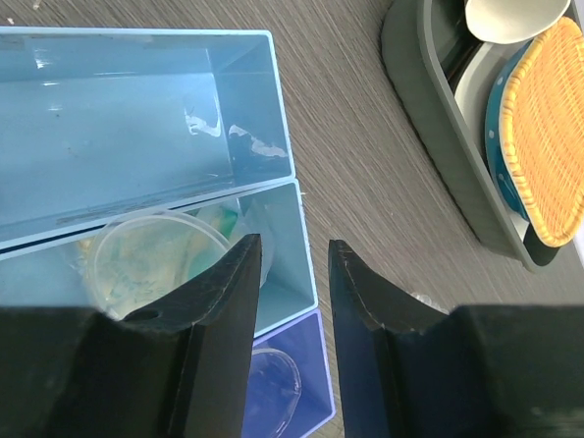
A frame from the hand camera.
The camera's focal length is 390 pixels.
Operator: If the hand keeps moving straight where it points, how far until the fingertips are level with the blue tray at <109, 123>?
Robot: Approx. 0.084 m.
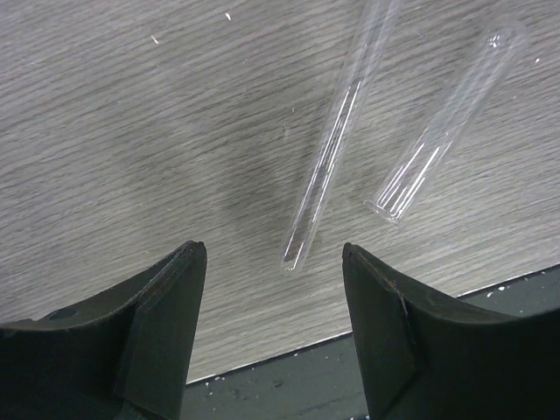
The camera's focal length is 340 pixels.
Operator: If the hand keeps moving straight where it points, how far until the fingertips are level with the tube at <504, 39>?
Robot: Approx. 0.078 m.
